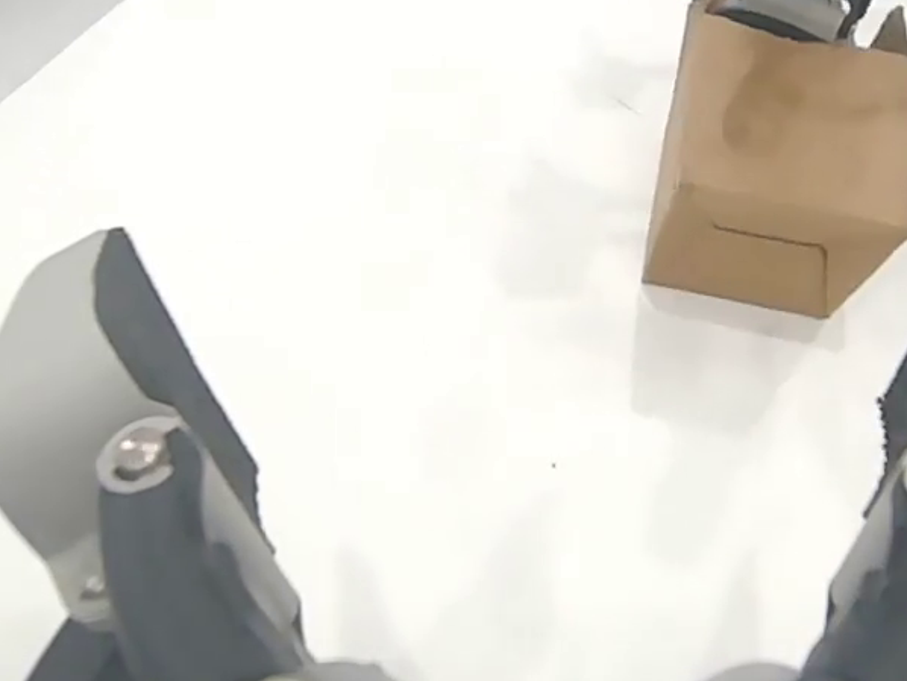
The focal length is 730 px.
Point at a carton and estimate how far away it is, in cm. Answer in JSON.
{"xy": [787, 164], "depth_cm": 25.2}
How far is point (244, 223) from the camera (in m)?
0.308
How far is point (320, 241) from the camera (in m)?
0.305
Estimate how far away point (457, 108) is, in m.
0.373
